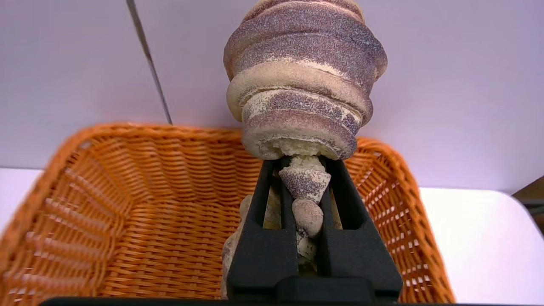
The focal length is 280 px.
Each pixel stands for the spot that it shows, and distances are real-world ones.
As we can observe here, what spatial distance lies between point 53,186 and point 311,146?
0.678 feet

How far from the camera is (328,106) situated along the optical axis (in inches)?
3.87

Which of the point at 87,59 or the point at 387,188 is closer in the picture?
the point at 87,59

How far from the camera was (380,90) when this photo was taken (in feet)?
0.731

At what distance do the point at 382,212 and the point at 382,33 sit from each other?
5.67 inches

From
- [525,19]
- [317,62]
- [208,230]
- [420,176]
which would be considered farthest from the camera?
[420,176]

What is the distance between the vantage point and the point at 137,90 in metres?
0.224

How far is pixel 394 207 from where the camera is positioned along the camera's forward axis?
0.228 meters

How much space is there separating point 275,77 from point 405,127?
0.660 ft

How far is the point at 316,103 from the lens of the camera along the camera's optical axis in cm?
9.7

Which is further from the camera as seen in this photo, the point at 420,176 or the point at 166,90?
the point at 420,176

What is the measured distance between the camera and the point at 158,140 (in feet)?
0.799

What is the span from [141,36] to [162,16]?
23 mm

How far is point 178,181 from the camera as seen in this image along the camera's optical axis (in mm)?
274

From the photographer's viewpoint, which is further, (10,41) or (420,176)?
(420,176)

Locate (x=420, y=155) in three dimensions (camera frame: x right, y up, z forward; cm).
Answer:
(15.4, 0.1, 29.0)

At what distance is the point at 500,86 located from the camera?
0.219 metres

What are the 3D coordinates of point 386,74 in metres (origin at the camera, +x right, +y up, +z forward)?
(0.085, 0.063, 0.210)

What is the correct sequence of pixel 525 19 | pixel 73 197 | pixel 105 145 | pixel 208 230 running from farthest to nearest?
pixel 208 230
pixel 105 145
pixel 73 197
pixel 525 19

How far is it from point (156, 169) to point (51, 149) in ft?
0.416

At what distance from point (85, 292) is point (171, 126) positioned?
149 millimetres

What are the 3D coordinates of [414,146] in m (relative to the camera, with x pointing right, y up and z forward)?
(0.141, 0.010, 0.279)

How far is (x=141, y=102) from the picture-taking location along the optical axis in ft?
0.767
